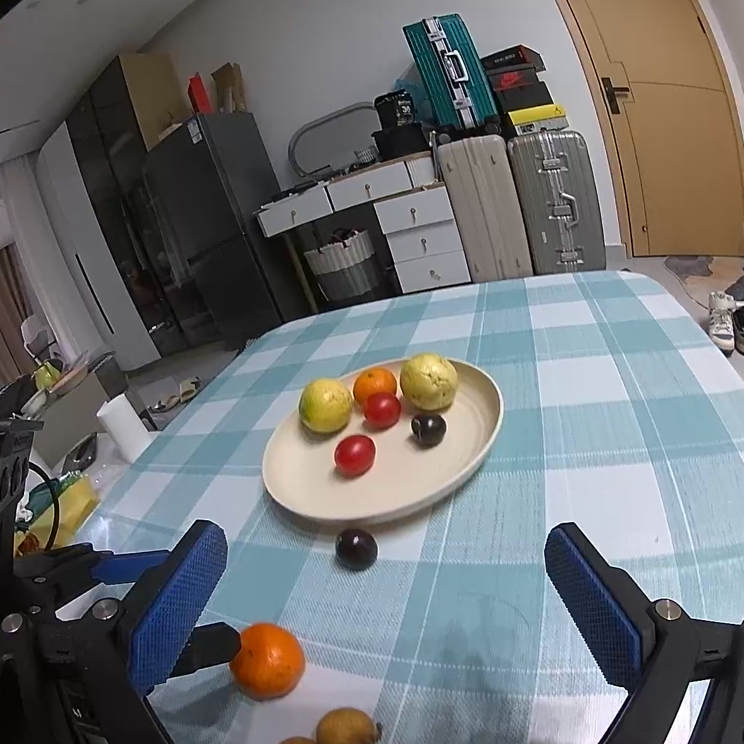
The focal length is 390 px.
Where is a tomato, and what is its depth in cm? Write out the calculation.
Position in the image: (355, 454)
Edge pixels: (334, 455), (375, 455)
Span in the image = 375 − 334 = 41 px
Real span ≈ 3.0 cm
Depth = focal length × real span / span in the image = 390 × 3.0 / 41 = 28.5 cm
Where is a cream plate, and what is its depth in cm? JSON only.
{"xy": [408, 477], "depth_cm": 27.6}
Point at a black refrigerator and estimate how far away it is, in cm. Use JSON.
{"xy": [208, 177], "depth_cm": 162.4}
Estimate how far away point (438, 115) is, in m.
1.292
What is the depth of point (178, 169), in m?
1.615
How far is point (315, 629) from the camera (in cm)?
19.8
